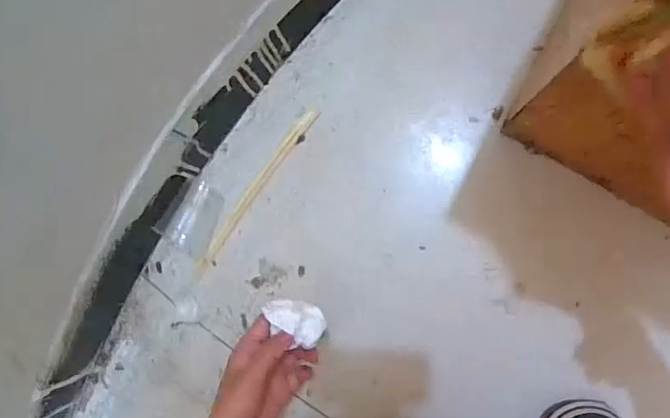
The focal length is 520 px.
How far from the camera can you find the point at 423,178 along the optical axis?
0.554 meters

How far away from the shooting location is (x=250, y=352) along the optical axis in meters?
0.428

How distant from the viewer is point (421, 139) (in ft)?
1.824

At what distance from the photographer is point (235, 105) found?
563 millimetres

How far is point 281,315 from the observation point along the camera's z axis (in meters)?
0.417

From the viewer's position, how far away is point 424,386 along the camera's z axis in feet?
1.777

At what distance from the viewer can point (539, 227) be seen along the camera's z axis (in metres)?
0.543

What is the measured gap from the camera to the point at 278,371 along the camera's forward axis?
455 millimetres

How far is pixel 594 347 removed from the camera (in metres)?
0.519
